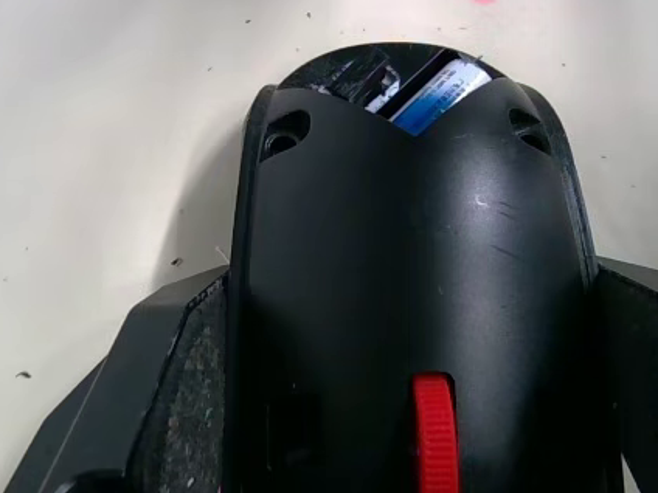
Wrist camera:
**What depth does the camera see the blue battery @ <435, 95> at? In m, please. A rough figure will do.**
0.11 meters.

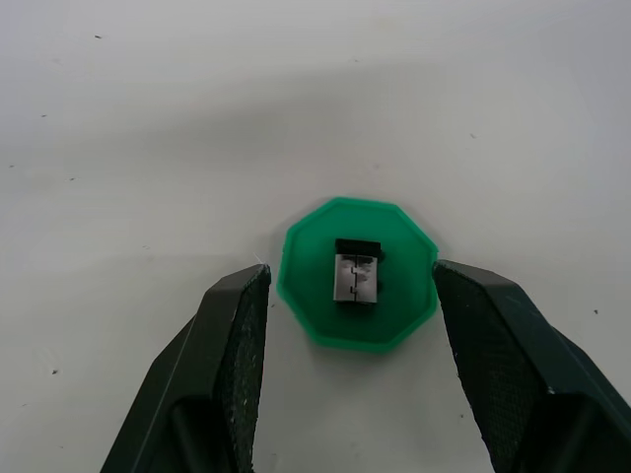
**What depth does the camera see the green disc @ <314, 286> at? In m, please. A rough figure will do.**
0.11 meters.

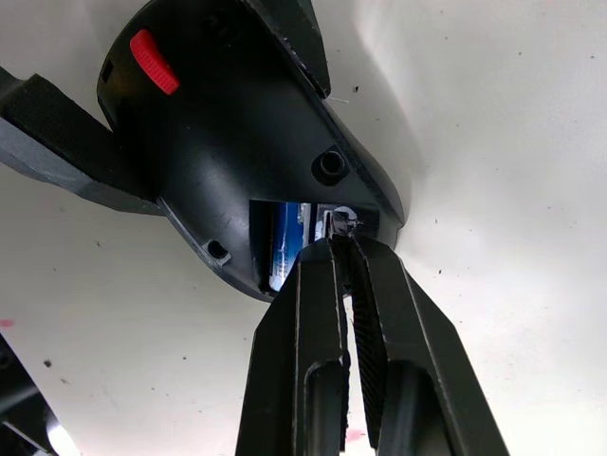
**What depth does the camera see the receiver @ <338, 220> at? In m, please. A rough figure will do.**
0.11 meters.

